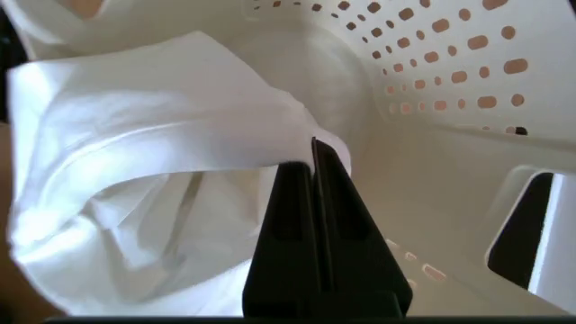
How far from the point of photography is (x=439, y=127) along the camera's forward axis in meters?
0.407

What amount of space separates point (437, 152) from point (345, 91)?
20.4cm

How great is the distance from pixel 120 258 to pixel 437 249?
12.13 inches

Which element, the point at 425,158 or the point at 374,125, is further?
the point at 374,125

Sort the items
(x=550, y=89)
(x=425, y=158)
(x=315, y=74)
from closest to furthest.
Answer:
(x=550, y=89)
(x=425, y=158)
(x=315, y=74)

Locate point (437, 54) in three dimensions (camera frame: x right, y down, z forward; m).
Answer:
(0.201, -0.143, 0.387)

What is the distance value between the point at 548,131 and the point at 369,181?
23.2 centimetres

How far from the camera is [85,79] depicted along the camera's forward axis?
6.29 inches

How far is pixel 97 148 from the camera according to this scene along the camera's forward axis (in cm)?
13.8

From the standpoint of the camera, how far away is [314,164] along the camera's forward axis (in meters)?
0.113

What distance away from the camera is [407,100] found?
18.36 inches

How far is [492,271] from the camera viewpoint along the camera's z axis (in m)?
0.278

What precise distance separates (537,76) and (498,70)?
0.040 meters

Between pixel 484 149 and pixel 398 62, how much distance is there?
0.623 feet

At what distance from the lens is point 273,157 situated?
123 mm

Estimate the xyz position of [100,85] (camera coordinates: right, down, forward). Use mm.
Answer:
(-99, -41, 155)

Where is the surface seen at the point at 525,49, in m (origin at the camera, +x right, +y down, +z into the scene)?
(0.243, -0.115, 0.295)

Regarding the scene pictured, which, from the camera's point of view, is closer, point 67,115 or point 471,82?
point 67,115

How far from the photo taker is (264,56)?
19.48 inches

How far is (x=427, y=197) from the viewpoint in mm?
375

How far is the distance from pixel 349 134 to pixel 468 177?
0.750 ft

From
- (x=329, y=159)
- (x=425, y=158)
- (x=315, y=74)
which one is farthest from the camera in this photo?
(x=315, y=74)

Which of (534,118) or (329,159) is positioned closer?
(329,159)
